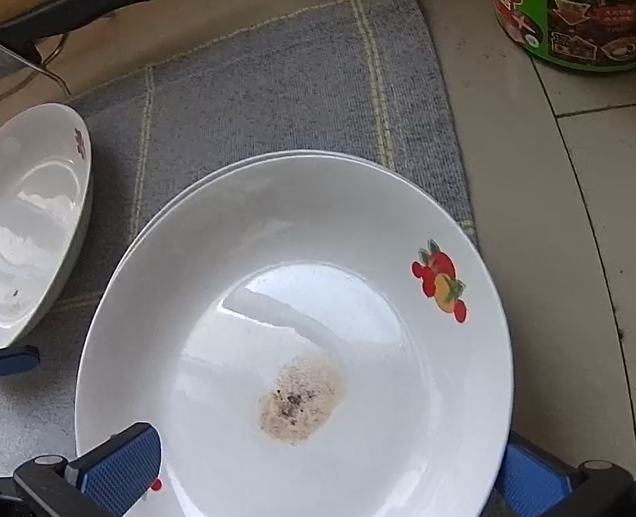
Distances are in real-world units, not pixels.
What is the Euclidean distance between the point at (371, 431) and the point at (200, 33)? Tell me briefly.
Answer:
Roughly 27.7cm in a straight line.
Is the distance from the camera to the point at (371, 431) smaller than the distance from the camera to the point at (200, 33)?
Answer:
Yes
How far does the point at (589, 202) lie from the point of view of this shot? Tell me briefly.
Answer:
Depth: 19.0cm.
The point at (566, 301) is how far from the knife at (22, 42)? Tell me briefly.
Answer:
Close to 36.4cm.
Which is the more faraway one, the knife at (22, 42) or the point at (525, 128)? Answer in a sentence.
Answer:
The knife at (22, 42) is farther.
